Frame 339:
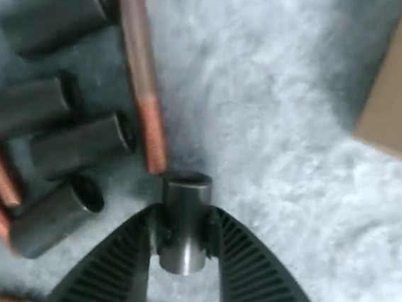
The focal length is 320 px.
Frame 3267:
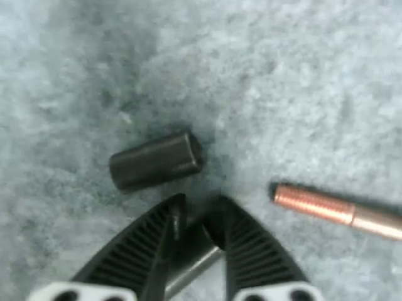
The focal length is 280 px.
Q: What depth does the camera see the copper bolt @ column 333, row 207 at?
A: Around 124 mm
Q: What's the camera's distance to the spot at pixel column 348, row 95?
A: Around 126 mm
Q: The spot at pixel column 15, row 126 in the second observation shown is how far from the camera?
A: Around 147 mm
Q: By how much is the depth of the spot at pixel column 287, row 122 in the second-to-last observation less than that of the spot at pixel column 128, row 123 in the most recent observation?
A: 21 mm
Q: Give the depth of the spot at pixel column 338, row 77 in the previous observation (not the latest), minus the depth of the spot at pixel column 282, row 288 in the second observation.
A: 39 mm
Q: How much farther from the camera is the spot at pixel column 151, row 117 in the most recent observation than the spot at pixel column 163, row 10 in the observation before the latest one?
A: 26 mm
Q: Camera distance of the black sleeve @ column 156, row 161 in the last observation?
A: Around 127 mm
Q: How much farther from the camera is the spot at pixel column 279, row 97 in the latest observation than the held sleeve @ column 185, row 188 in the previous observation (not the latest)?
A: 22 mm
